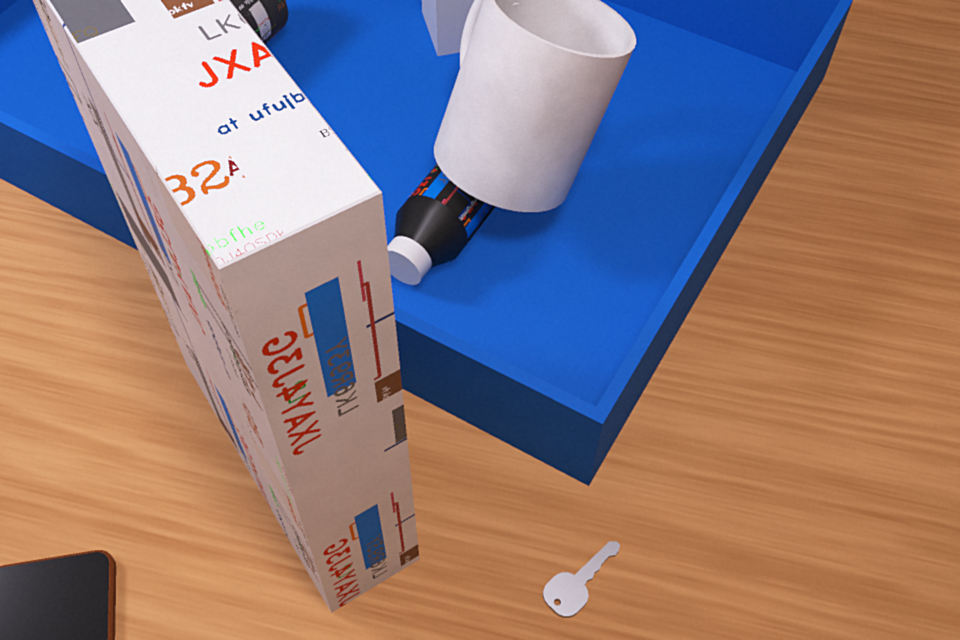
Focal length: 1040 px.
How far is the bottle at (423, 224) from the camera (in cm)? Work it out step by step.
Actual span ~ 4.7 cm
Opposite edges: (400, 207), (459, 252)
Apparent span = sqrt((459 - 400)**2 + (252 - 207)**2) = 74 px
Distance from the camera = focal length * actual span / apparent span = 1040 * 4.7 / 74 = 66.1 cm
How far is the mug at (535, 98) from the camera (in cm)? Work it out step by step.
Actual span ~ 8.9 cm
Opposite edges: (460, 64), (598, 126)
Apparent span = sqrt((598 - 460)**2 + (126 - 64)**2) = 151 px
Distance from the camera = focal length * actual span / apparent span = 1040 * 8.9 / 151 = 61.3 cm
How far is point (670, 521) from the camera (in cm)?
59.0
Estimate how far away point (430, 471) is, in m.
0.606
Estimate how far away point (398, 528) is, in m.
0.526
